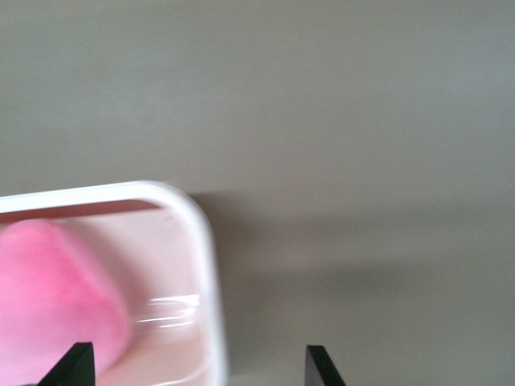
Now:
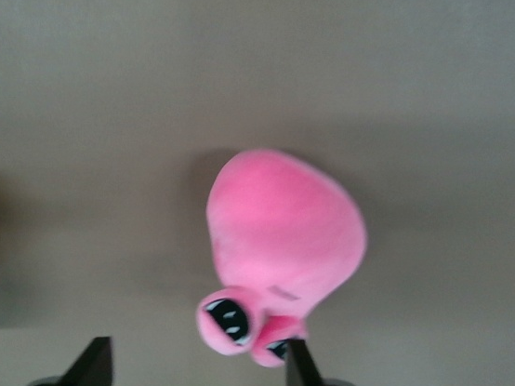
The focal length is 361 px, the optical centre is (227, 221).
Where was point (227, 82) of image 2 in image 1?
[479, 78]
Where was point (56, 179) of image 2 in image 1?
[300, 196]
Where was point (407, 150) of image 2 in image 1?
out of view
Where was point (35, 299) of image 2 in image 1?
[260, 336]
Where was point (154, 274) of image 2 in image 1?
[394, 294]
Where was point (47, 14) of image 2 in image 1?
[311, 36]
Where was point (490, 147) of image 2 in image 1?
out of view
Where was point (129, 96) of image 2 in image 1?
[382, 103]
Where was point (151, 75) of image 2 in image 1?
[404, 81]
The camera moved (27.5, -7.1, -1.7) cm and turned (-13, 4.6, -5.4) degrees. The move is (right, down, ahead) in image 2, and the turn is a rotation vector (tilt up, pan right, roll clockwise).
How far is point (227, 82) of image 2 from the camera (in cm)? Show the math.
Same point in image 1: (479, 78)
Lens distortion: small
Corrected for the turn = (479, 78) rotated by (13, -4.6, 5.4) degrees = (480, 10)
Disparity in x = 480 - 227 = 253 px
Pixels from centre = 480 - 227 = 253 px
Depth = (focal length × move right - pixels from centre × move ahead) / disparity = (361 × 27.5 - 253 × (-1.7)) / 253 = (9927.5 - (-430.1)) / 253 = 10357.6 / 253 = 40.9 cm
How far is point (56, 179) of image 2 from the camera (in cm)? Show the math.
Same point in image 1: (300, 196)
Lens distortion: small
Corrected for the turn = (300, 196) rotated by (13, -4.6, 5.4) degrees = (279, 118)
Disparity in x = 279 - 56 = 223 px
Pixels from centre = 279 - 227 = 52 px
Depth = (focal length × move right - pixels from centre × move ahead) / disparity = (361 × 27.5 - 52 × (-1.7)) / 223 = (9927.5 - (-88.4)) / 223 = 10015.9 / 223 = 44.9 cm
